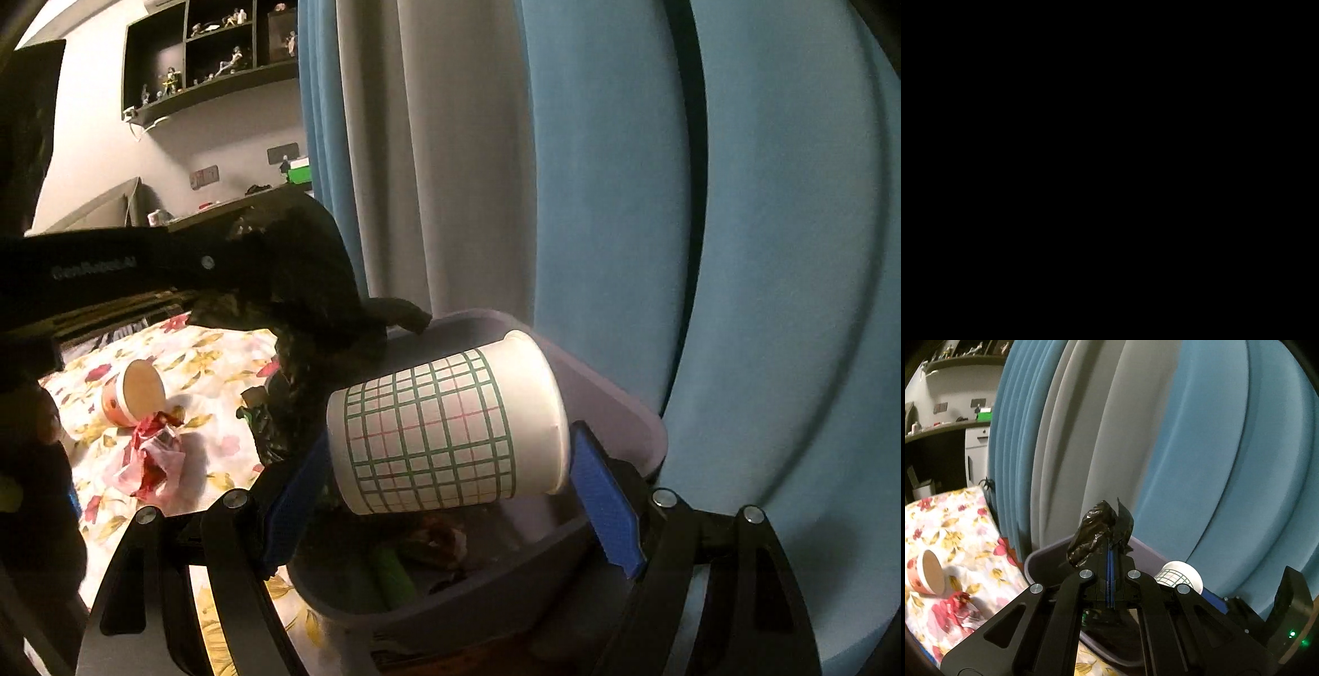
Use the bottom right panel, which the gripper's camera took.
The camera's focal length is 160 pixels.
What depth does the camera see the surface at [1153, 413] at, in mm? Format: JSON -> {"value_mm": 250}
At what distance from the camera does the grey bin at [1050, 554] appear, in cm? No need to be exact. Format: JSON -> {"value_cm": 25}
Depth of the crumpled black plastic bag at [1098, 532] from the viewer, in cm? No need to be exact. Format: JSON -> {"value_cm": 12}
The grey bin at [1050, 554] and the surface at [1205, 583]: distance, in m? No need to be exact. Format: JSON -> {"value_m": 0.29}
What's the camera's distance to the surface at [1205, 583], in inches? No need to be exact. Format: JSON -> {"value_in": 9}
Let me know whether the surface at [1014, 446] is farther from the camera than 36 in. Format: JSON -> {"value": false}
